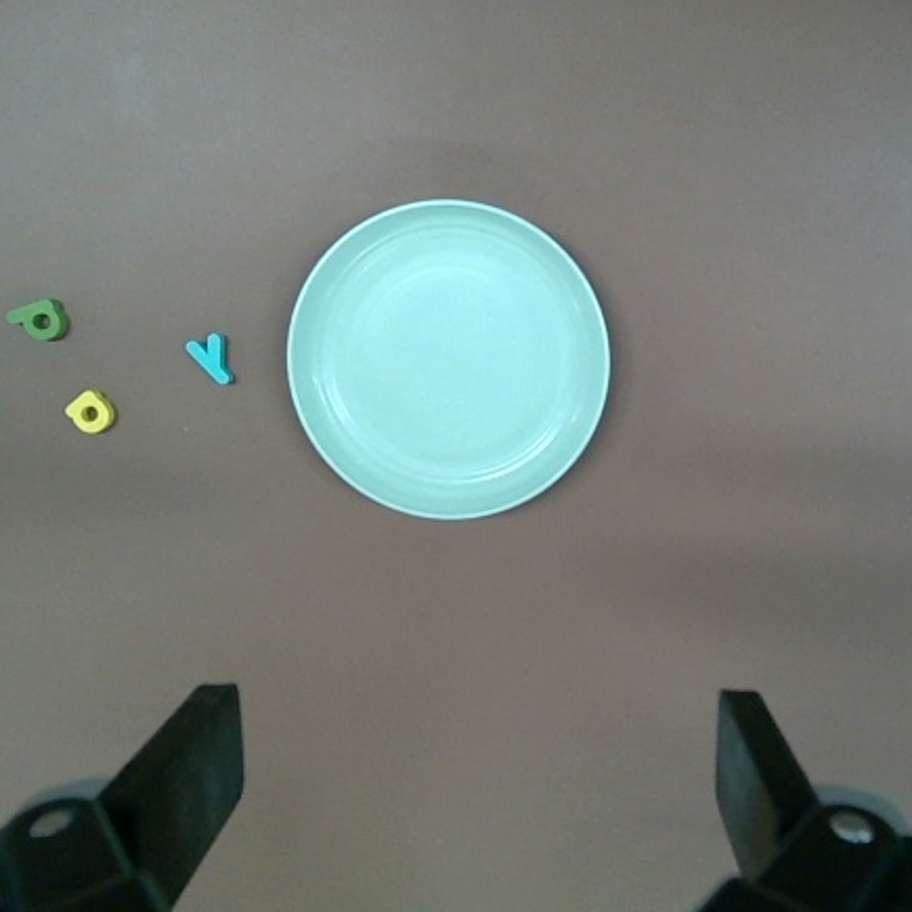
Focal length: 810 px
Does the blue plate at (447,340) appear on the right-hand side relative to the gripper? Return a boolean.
false
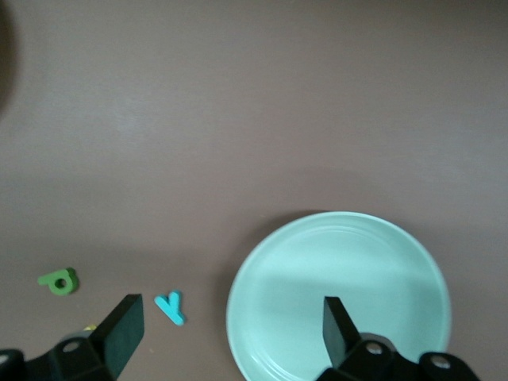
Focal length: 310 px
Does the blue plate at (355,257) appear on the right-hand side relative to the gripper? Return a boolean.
true
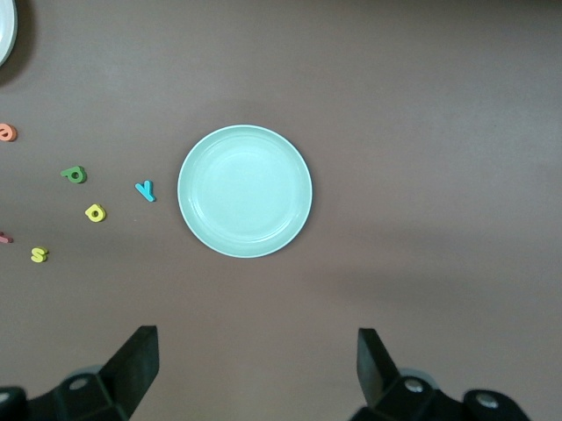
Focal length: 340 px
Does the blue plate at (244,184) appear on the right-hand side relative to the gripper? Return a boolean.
false
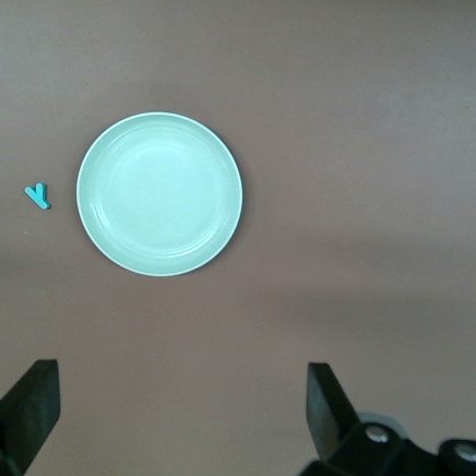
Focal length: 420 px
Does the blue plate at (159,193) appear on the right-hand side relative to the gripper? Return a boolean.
false
